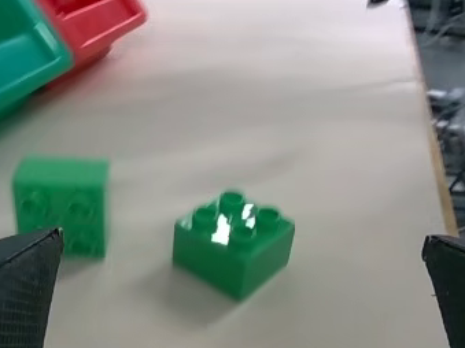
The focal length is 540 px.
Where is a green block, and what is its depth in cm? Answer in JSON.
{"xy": [232, 241], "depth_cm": 18.3}
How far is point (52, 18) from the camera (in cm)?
30.4
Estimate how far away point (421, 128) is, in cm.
33.5
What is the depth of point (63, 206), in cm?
18.9
